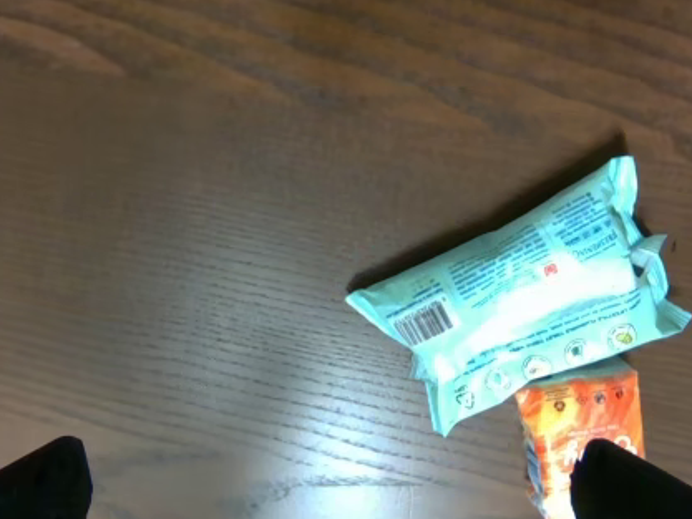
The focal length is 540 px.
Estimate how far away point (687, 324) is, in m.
0.25
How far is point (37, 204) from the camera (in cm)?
25.3
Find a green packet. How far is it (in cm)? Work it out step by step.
Pixel: (538, 300)
Endpoints: (414, 365), (663, 236)
Size in pixels = √((663 - 414)² + (365 - 236)²) = 280 px
Real size ≈ 12.1 cm
Distance from the camera = focal length · real size / size in pixels = 540 · 12.1 / 280 = 23.3 cm
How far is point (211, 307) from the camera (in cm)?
26.3
